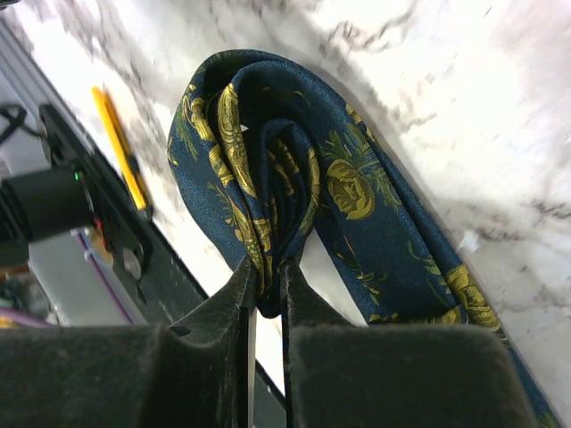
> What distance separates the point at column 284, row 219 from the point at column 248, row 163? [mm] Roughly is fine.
Roughly 25 mm.
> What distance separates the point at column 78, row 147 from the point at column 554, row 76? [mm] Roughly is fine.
Roughly 359 mm.
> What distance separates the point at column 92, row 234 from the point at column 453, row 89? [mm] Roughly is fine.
Roughly 390 mm.
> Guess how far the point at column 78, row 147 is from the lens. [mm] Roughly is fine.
Its depth is about 327 mm.
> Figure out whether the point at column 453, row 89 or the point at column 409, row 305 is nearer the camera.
The point at column 453, row 89 is closest.
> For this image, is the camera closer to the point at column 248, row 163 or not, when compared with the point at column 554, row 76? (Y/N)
N
